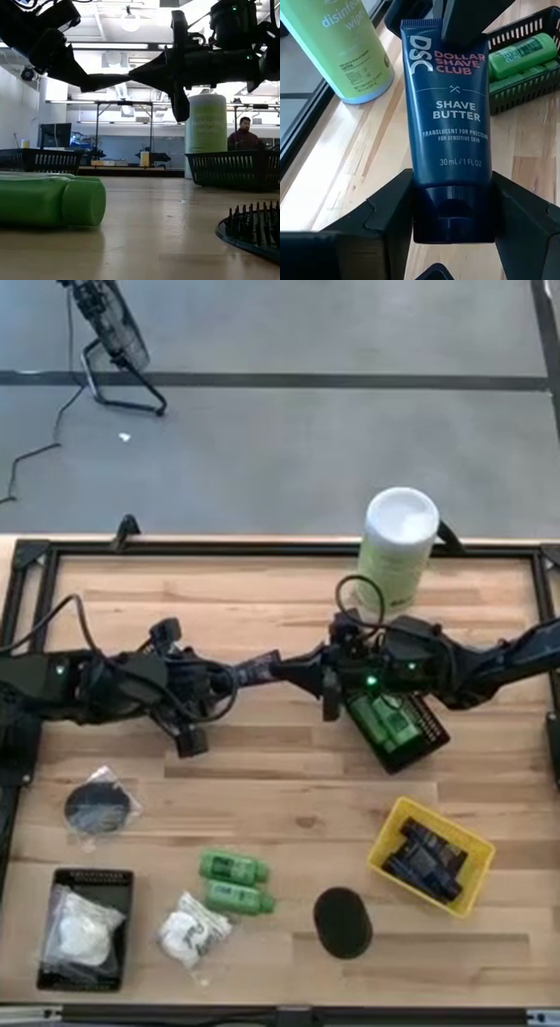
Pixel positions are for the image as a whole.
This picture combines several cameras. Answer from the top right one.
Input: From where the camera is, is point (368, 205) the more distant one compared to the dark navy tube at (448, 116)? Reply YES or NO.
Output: NO
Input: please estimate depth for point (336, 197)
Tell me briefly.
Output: That's 12.8 inches.
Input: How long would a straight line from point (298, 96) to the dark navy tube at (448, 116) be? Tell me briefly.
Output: That's roughly 99.5 inches.
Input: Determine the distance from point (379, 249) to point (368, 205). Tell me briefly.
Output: Roughly 0.8 inches.
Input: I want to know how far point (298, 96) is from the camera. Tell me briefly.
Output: It's 91.7 inches away.
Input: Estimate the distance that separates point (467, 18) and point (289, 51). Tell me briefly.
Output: About 135.9 inches.
